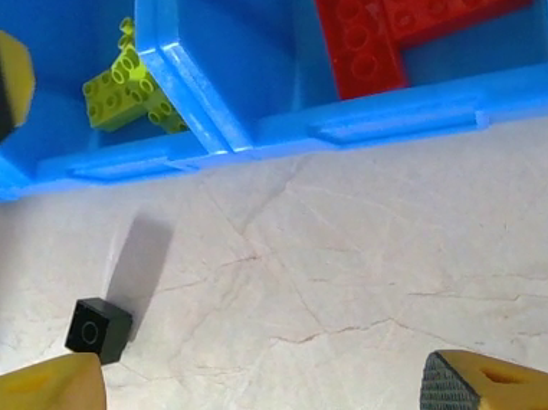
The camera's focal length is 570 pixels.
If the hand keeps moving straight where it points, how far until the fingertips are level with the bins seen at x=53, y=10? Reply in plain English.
Approximately 309 mm.
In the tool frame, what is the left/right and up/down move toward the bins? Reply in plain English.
Approximately 135 mm to the left and 3 mm up.
